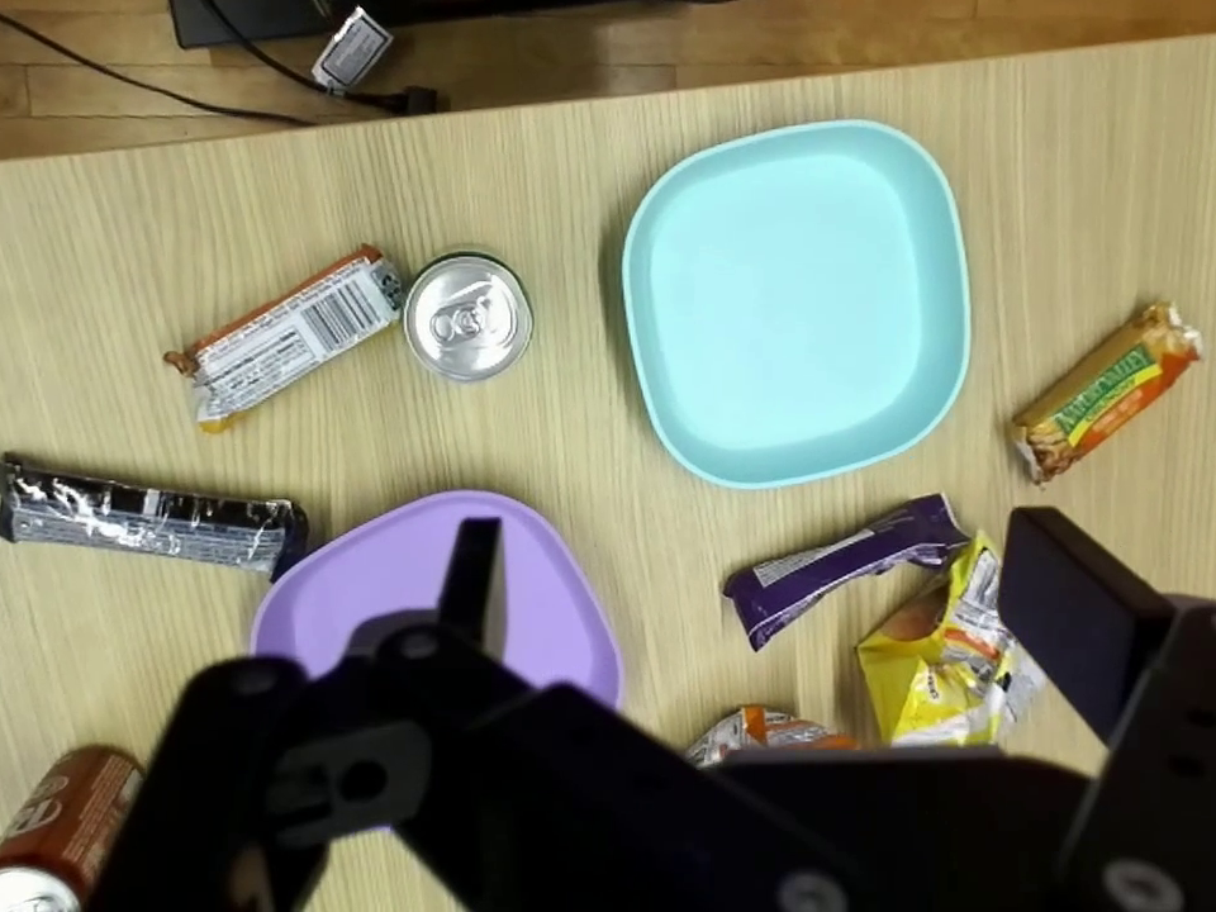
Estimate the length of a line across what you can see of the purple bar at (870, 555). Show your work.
True size ≈ 14.0 cm
Opposite edges: (737, 615), (952, 519)
Size in pixels = √((952 − 737)² + (615 − 519)²) = 235 px
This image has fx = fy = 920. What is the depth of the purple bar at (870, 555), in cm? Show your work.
Distance from the camera = focal length × true size ÷ size in pixels = 920 × 14.0 ÷ 235 = 54.8 cm
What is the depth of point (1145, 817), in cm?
7.5
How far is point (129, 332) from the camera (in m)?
0.47
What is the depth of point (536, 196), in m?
0.49
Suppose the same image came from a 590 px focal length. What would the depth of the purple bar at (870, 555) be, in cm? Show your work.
Distance from the camera = focal length × true size ÷ size in pixels = 590 × 14.0 ÷ 235 = 35.1 cm
